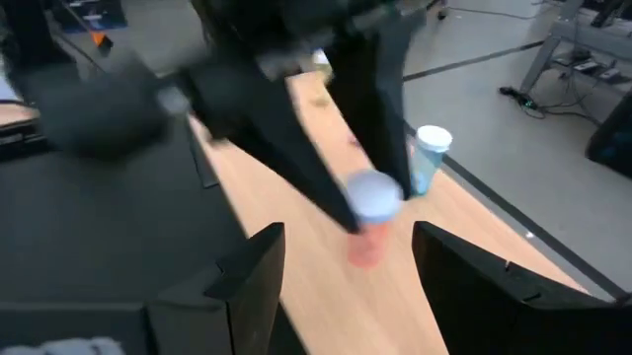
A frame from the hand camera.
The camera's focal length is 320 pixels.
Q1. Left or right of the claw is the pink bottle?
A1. right

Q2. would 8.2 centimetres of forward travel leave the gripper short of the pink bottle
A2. nope

